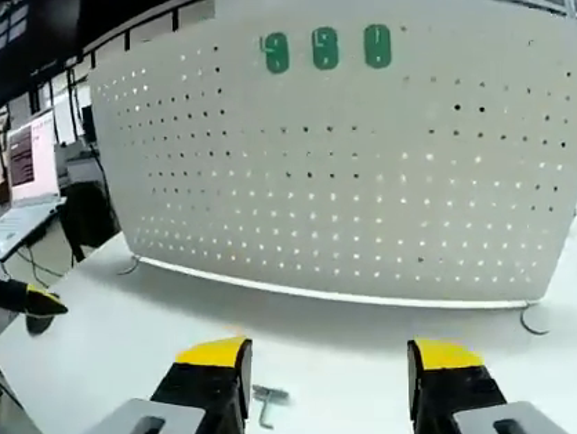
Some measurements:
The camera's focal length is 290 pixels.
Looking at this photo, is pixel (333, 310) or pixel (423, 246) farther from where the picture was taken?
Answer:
Pixel (333, 310) is farther.
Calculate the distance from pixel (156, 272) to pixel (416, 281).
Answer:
They're about 42.9 centimeters apart.
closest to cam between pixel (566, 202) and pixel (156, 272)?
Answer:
That would be pixel (566, 202).
